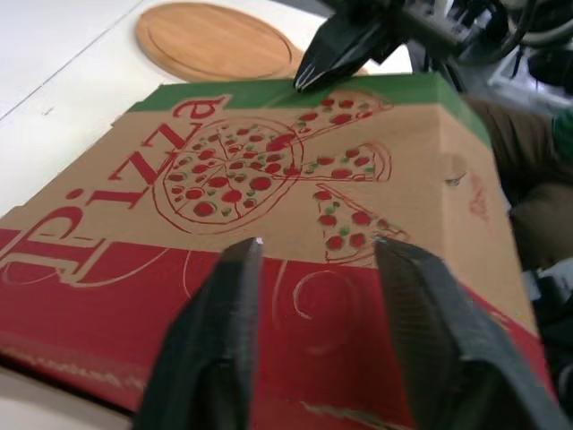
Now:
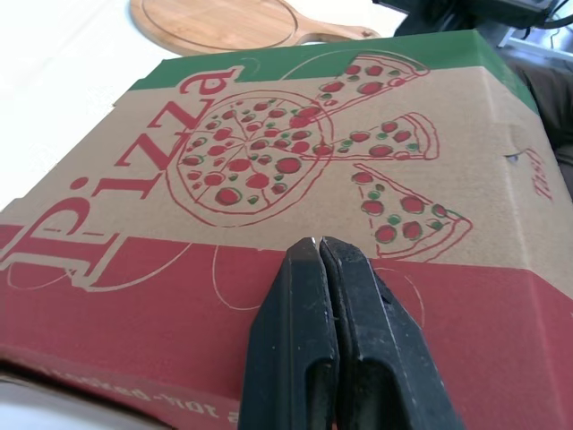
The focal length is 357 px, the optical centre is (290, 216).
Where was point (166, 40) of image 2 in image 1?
[167, 63]
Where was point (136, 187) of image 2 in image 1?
[125, 199]
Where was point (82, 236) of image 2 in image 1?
[73, 240]
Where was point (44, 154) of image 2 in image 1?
[43, 162]
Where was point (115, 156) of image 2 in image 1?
[109, 171]
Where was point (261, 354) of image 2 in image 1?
on the gripper
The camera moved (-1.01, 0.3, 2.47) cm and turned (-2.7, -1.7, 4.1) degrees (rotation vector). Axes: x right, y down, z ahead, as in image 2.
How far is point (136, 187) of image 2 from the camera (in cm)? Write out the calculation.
Same point in image 1: (125, 199)
Lens distortion: small
Corrected for the turn = (125, 199) rotated by (2.7, 1.7, -4.1) degrees = (136, 194)
Parallax in y = 194 − 187 = 7 px, too small to triangulate
Depth by eye ≈ 14.6 cm
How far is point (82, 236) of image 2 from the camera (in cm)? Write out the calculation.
Same point in image 1: (73, 240)
Lens distortion: small
Corrected for the turn = (73, 240) rotated by (2.7, 1.7, -4.1) degrees = (89, 238)
Parallax in x = 89 − 82 = 7 px, too small to triangulate
Depth by eye ≈ 13.4 cm
